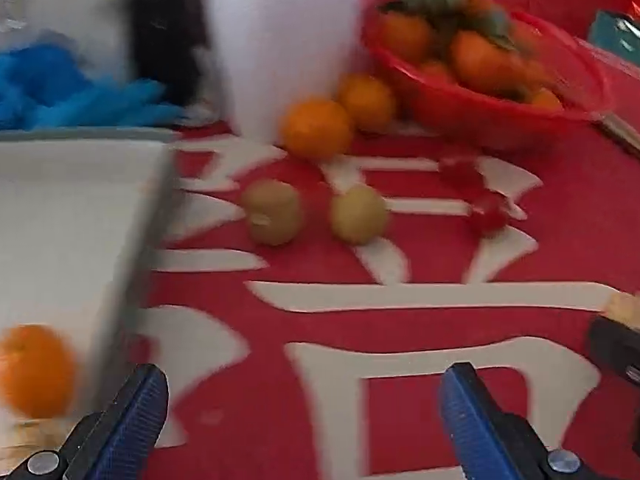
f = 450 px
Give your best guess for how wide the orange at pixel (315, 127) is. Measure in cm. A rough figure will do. about 4 cm
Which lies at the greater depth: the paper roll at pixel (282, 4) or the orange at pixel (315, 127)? the orange
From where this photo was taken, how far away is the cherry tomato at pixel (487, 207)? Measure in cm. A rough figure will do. about 20 cm
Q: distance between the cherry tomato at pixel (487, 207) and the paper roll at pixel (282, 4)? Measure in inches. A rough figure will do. about 5 in
